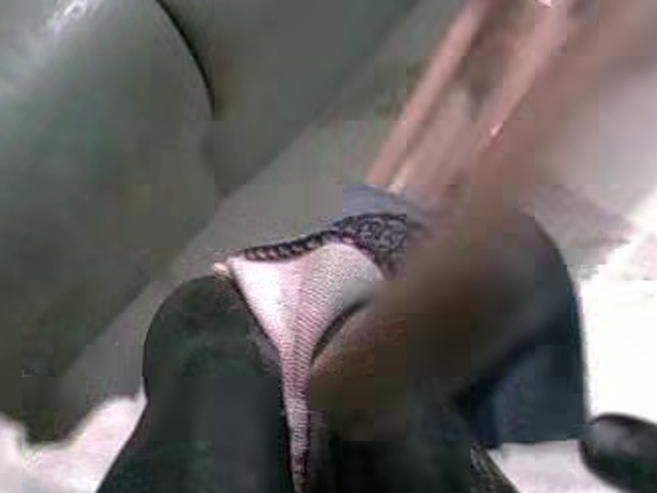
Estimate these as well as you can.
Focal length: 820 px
the depth at the point at <167, 321>? Answer: 0.085 meters
What distance is the point at <263, 259> from the camera at? Answer: 0.094 meters
hey which is further back, the point at <369, 77> or the point at <193, 115> Answer: the point at <369, 77>
